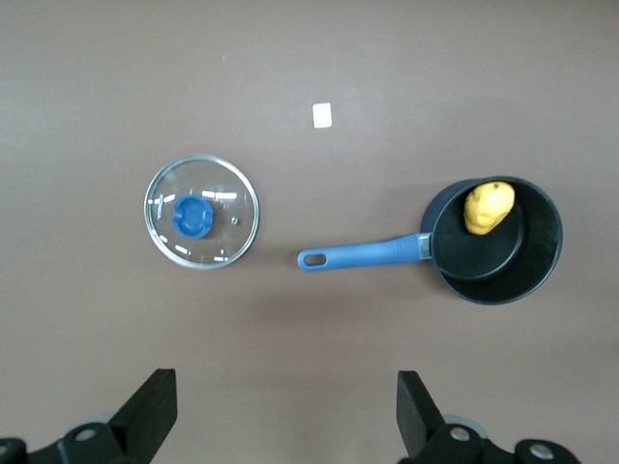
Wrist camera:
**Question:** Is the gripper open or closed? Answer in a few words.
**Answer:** It is open.

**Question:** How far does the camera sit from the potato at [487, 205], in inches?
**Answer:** 18.1 in

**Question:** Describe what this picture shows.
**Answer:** A dark saucepan with a yellow, potato-like object in it sits on a plain greyish surface beside a clear lid and a small white square, with black gripper parts at the bottom edge.

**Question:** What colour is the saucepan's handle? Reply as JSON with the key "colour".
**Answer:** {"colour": "blue"}

